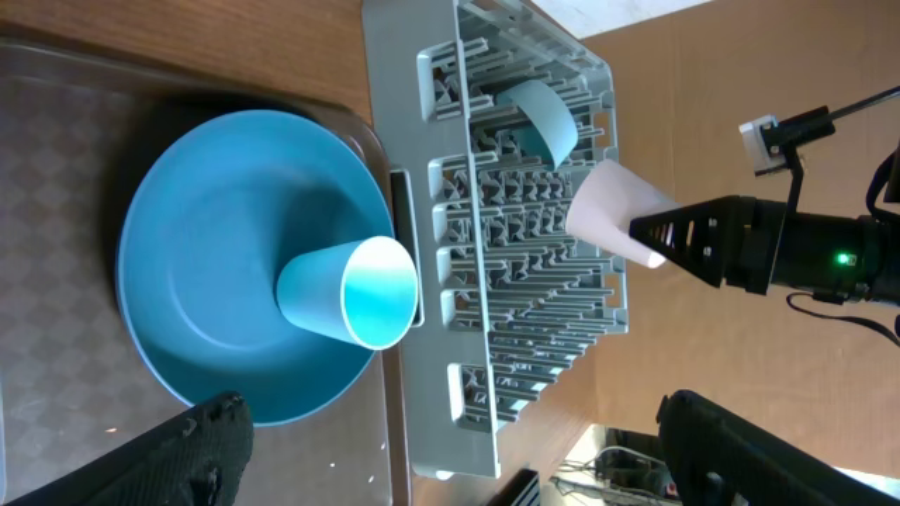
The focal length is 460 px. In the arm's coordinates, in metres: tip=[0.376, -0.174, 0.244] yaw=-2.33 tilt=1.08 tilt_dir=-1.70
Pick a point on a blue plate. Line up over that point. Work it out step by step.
Blue plate: pixel (258, 194)
Spot straight below the gripper: (44, 339)
Gap right in the picture ≈ 0.111 m
Gap up in the picture ≈ 0.096 m
Picture right, in the arm's axes = (cos(yaw), sin(yaw)) = (cos(-2.33), sin(-2.33)) = (-0.688, -0.725)
Picture up, in the arm's axes = (-sin(yaw), cos(yaw)) = (0.725, -0.688)
Move = gap right × picture right + gap up × picture up = 0.111 × (-0.688, -0.725) + 0.096 × (0.725, -0.688) = (-0.007, -0.147) m
New position = tip + move = (0.376, -0.174) + (-0.007, -0.147) = (0.369, -0.321) m
Distance to move = √((-0.007)² + (-0.147)²) = 0.147 m
Lined up to begin with (within 0.02 m)? 0.147 ≥ 0.02, so no
